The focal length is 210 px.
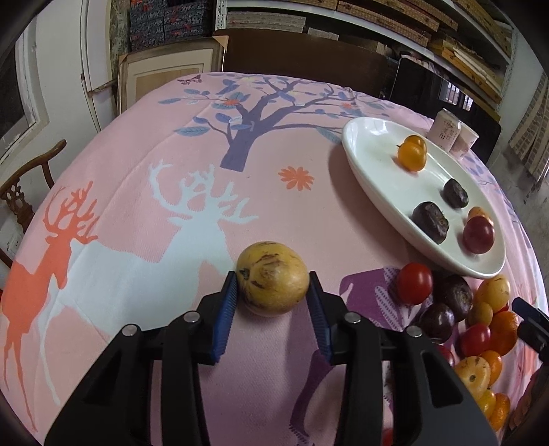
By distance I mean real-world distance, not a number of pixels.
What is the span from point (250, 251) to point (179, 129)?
0.208 metres

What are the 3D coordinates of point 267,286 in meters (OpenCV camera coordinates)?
(-0.002, 0.028, 0.095)

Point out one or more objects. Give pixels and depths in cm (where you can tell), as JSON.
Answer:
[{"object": "white oval plate", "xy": [367, 137], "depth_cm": 23.6}, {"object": "yellow-brown spotted round fruit", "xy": [273, 282], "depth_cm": 9.5}, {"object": "wooden chair", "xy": [34, 165]}]

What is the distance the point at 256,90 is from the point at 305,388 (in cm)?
42.6

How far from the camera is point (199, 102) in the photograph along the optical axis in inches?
11.52

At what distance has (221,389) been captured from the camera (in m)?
0.086

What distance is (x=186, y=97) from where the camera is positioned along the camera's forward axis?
0.302m

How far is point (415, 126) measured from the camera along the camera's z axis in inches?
15.04

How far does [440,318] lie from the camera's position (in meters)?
0.099

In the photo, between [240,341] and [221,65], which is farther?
[221,65]

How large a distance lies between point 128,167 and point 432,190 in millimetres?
354

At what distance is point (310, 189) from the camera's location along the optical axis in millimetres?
186

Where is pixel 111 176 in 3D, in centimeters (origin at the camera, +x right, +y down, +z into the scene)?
(-15.7, -4.9, 16.0)

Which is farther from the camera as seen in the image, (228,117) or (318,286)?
(228,117)

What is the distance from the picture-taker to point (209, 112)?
10.49 inches

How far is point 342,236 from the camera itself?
159 millimetres

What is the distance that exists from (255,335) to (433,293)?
0.148 metres

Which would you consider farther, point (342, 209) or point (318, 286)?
point (342, 209)
